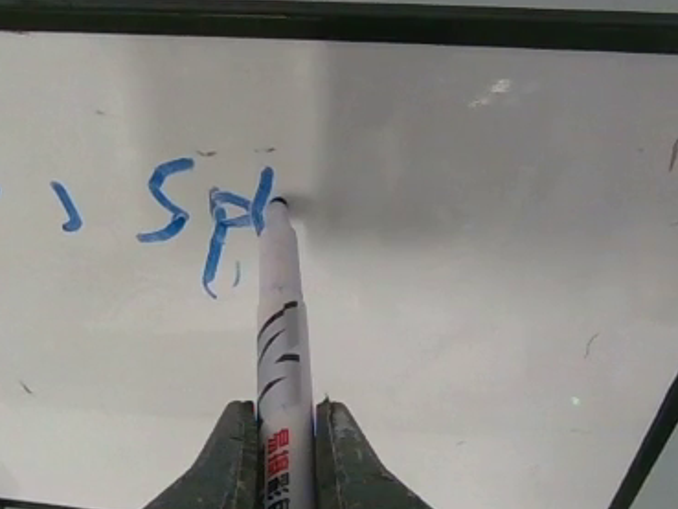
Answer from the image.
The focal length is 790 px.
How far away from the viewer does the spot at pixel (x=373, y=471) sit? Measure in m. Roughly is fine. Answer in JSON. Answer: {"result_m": 0.10}
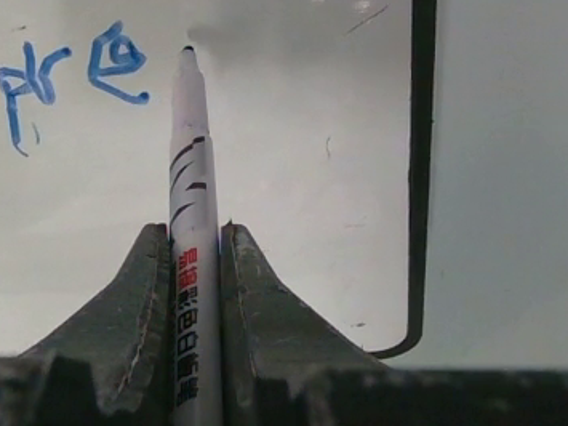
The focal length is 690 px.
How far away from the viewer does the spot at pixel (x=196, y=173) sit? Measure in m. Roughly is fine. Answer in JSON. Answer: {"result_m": 0.13}
